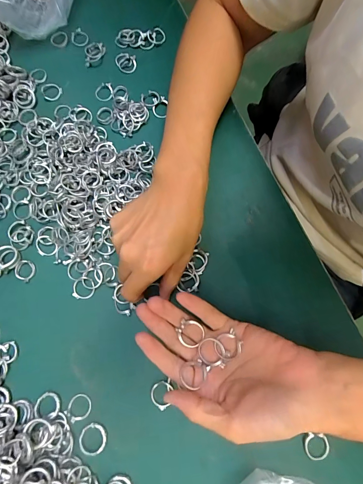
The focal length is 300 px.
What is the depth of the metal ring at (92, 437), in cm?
26.5
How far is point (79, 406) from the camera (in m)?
0.270
